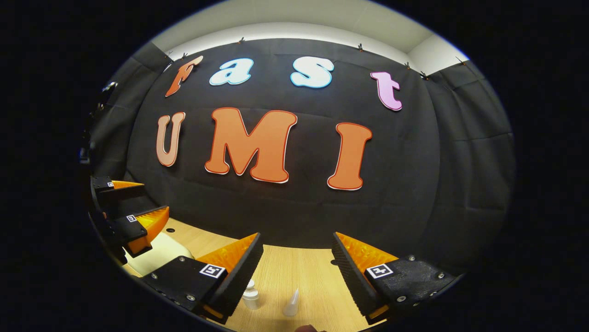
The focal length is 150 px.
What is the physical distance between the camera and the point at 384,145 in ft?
1.822

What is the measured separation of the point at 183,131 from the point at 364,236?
39.99 inches

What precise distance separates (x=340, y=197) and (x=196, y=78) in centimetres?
98.1

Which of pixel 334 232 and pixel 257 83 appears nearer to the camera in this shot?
pixel 257 83

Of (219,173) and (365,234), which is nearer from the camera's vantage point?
(219,173)

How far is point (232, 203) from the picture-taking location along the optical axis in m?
0.555

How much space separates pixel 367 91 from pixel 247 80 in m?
0.546

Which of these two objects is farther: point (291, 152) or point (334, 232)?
point (334, 232)

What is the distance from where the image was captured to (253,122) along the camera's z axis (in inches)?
20.41

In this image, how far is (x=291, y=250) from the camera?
23.35 inches

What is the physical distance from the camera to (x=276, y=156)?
1.730 feet

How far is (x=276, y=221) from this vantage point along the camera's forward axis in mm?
573

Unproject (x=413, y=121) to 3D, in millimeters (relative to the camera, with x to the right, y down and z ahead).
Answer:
(626, -292, 552)

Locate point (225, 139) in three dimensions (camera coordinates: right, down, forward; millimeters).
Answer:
(-269, -135, 515)

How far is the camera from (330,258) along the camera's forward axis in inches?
21.31

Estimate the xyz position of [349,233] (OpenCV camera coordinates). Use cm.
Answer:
(24.8, 32.8, 59.1)

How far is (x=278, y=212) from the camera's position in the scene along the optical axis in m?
0.564

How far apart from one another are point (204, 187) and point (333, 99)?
0.682m

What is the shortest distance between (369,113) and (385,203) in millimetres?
458

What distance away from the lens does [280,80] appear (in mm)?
518

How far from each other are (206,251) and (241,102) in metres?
0.718
